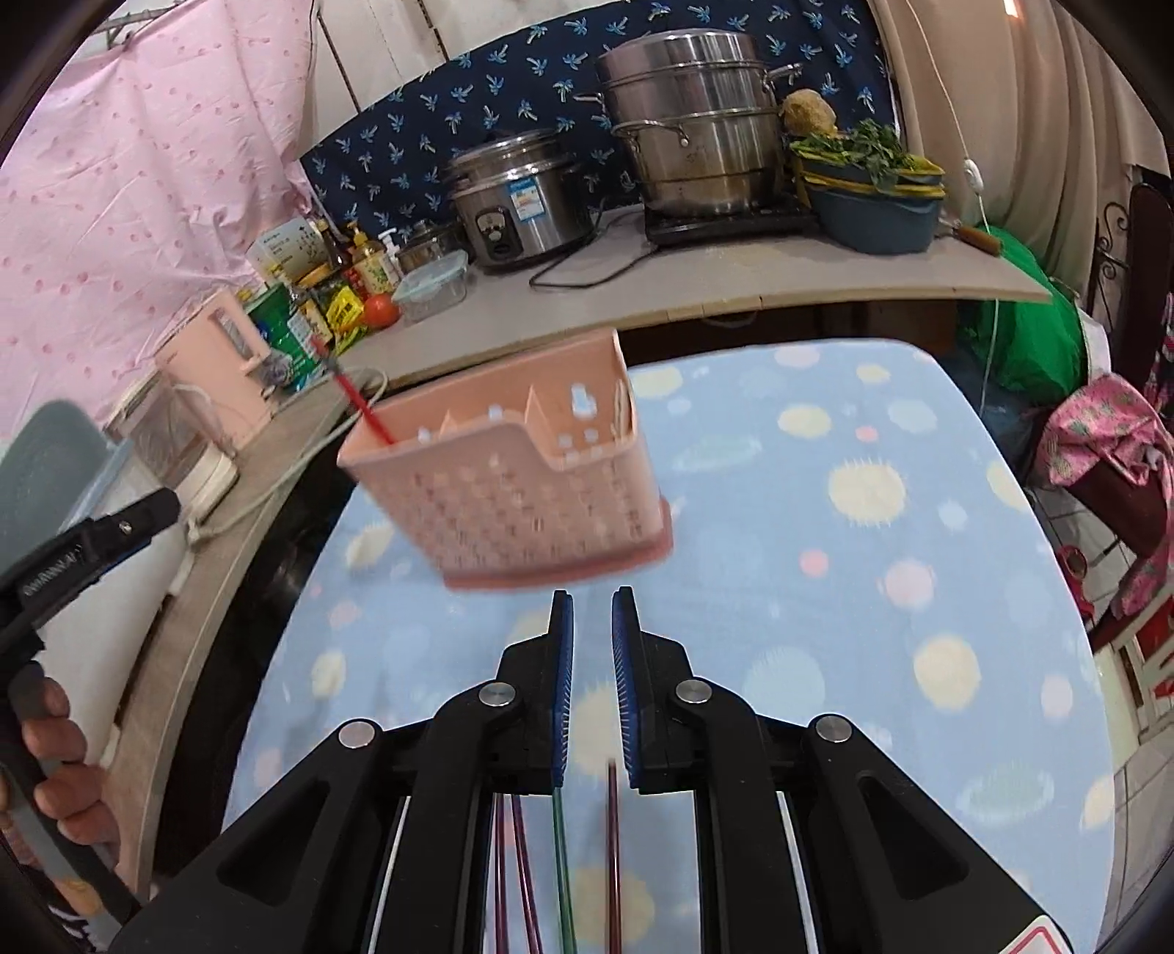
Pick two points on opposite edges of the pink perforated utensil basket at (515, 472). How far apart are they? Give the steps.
Physical span: about 15.5 cm
Edges: (469, 371), (531, 585)
Span in the image = sqrt((531 - 469)^2 + (585 - 371)^2) = 223 px
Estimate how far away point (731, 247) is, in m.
0.607
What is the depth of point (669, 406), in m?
0.423
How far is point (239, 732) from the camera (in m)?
0.507
